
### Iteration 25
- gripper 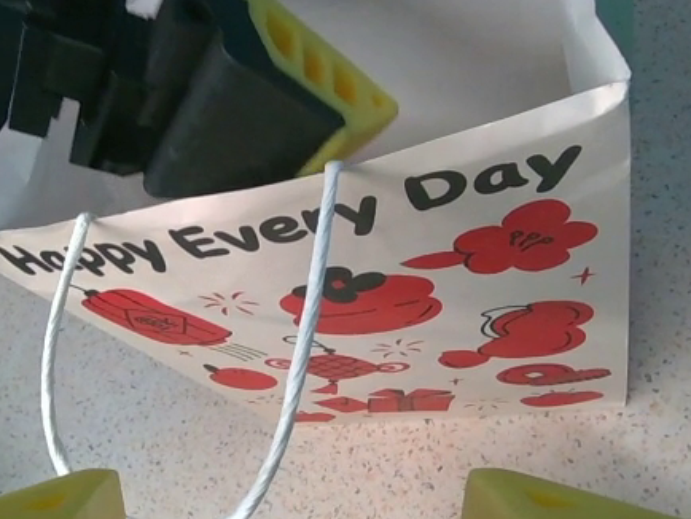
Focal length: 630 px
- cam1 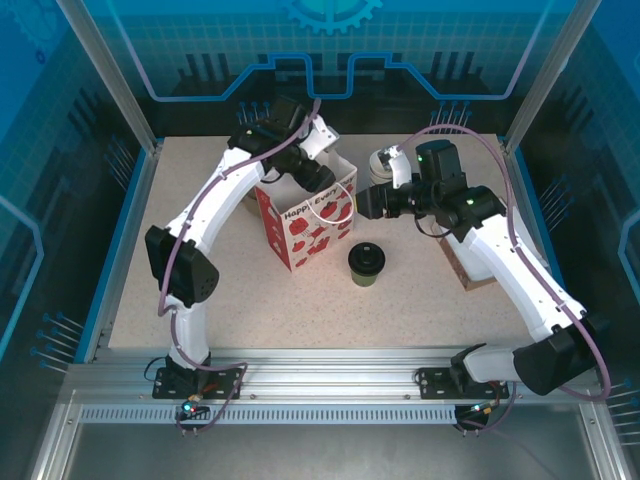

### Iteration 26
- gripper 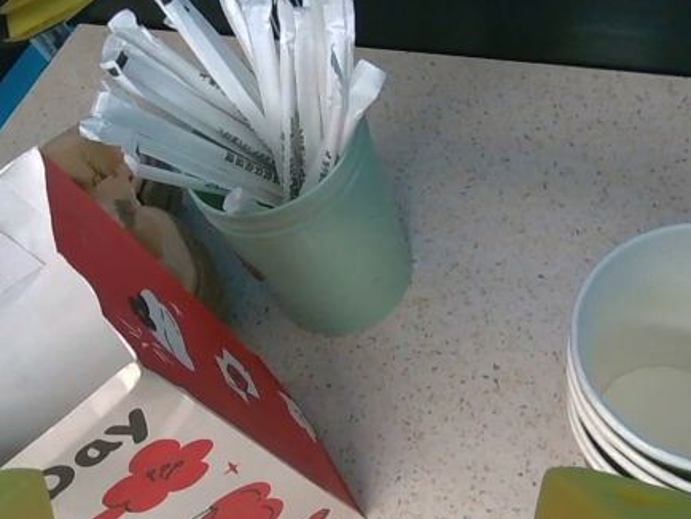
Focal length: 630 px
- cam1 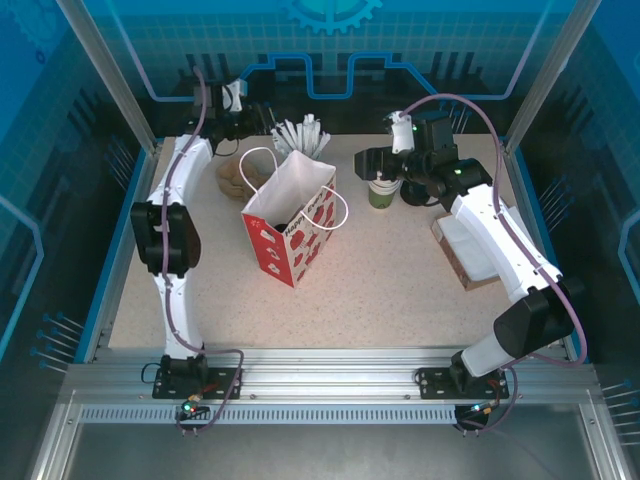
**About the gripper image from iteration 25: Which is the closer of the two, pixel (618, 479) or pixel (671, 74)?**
Pixel (618, 479)

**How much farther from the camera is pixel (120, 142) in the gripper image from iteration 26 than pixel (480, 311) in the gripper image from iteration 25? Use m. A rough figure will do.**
0.06 metres

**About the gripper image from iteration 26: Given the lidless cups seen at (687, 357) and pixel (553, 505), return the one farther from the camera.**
The lidless cups seen at (687, 357)

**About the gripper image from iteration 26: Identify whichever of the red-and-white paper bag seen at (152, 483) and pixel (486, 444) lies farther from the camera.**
Pixel (486, 444)

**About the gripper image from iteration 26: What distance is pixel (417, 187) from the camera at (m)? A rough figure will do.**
0.49 metres

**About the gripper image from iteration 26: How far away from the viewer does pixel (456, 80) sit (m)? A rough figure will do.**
0.53 metres

